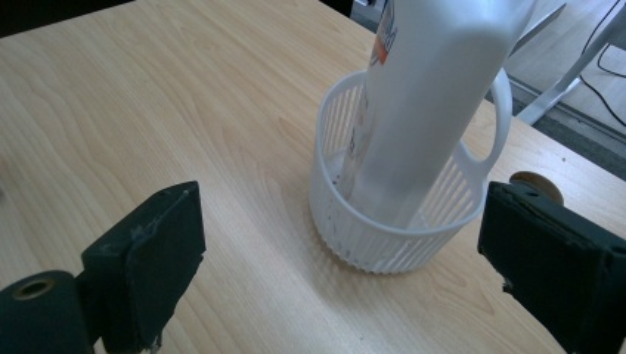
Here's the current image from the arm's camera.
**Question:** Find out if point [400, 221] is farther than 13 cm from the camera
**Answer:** Yep

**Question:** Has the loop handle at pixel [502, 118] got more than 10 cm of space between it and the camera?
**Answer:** Yep

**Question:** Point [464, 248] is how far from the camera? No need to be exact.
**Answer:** 26 cm

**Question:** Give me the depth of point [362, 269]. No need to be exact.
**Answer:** 24 cm

